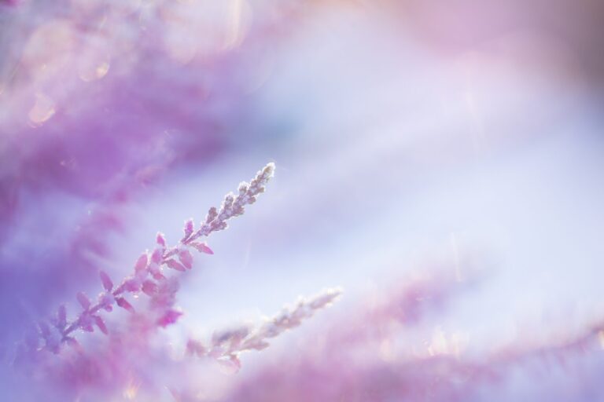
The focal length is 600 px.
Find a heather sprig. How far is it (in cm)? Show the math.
Position in the image: (149, 274)
Edge pixels: (31, 349), (274, 173)
Span in the image = √((274 - 31)² + (349 - 173)²) = 300 px
True span ≈ 6.0 cm
Depth = focal length · true span / span in the image = 600 · 6.0 / 300 = 12.0 cm
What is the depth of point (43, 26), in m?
0.12
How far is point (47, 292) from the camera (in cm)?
13.4
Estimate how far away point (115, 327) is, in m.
0.12
